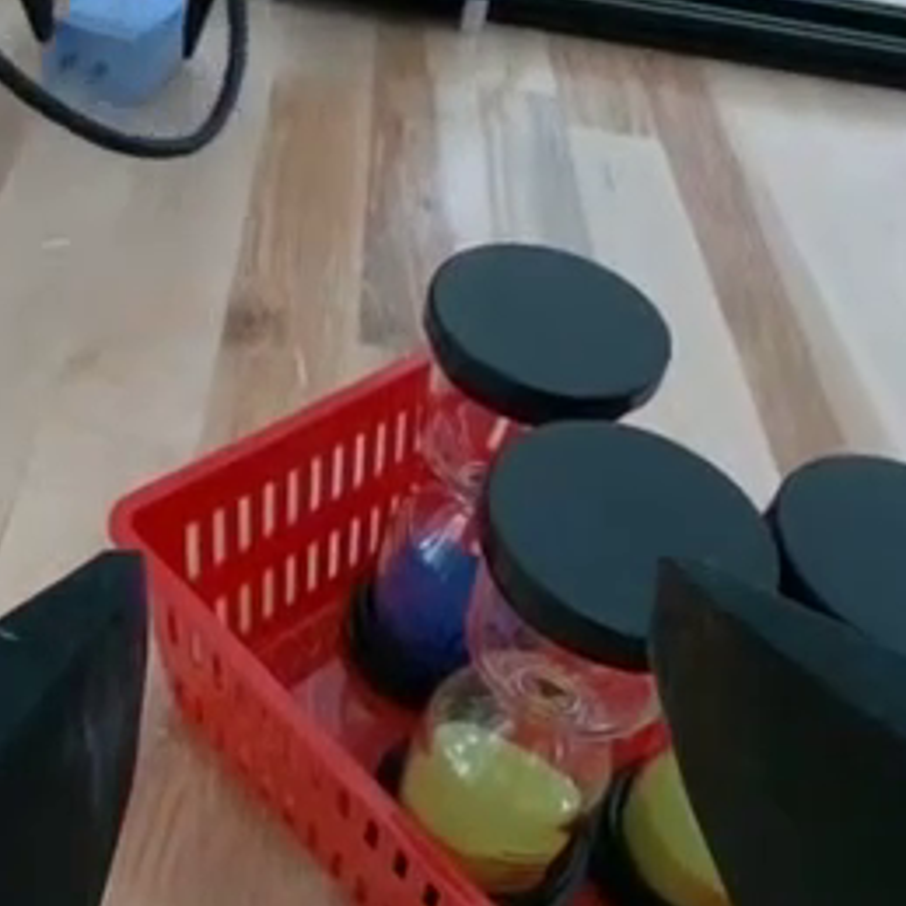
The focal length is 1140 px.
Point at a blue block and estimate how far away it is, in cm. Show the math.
Position in the image: (120, 36)
Opposite edges: (58, 30), (181, 55)
Size in the image = √((181 - 58)² + (55 - 30)²) = 126 px
Real size ≈ 5.4 cm
Depth = focal length × real size / size in the image = 1140 × 5.4 / 126 = 48.9 cm
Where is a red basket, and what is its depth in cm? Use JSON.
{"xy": [250, 526], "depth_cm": 25.1}
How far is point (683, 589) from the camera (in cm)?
9.9
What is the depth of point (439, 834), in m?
0.217
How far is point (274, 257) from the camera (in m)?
0.398
